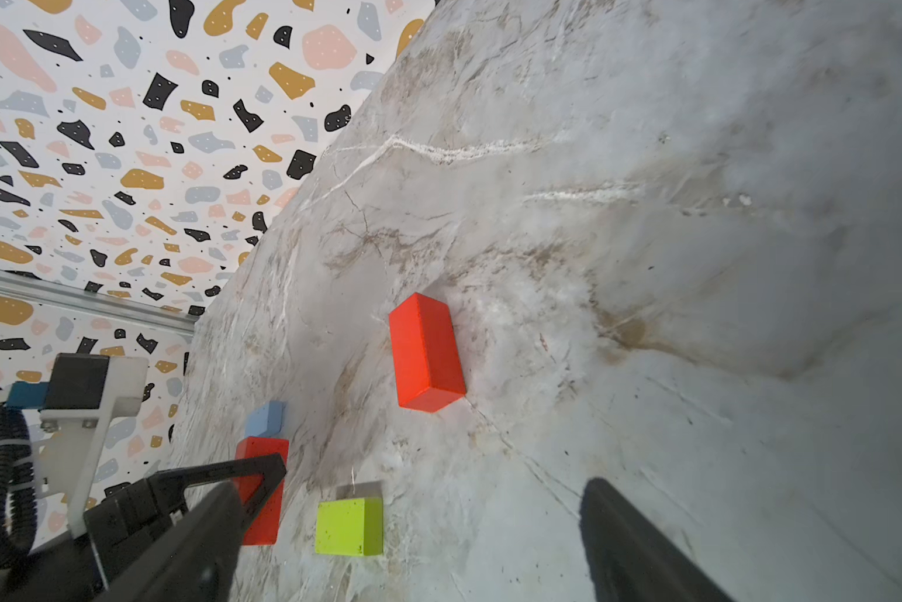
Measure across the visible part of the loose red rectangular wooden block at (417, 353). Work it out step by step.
Real size ≈ 4.0 cm
Edges: (392, 356), (457, 349)
Size in the image = √((457 − 392)² + (356 − 349)²) = 65 px
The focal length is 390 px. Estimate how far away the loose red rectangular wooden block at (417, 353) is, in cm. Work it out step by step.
Distance from the camera = focal length × real size / size in the image = 390 × 4.0 / 65 = 24.0 cm
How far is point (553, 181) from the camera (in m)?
0.228
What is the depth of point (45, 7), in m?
0.424
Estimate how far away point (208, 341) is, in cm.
74.2
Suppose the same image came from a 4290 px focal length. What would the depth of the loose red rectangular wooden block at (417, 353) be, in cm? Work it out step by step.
Distance from the camera = focal length × real size / size in the image = 4290 × 4.0 / 65 = 264.0 cm
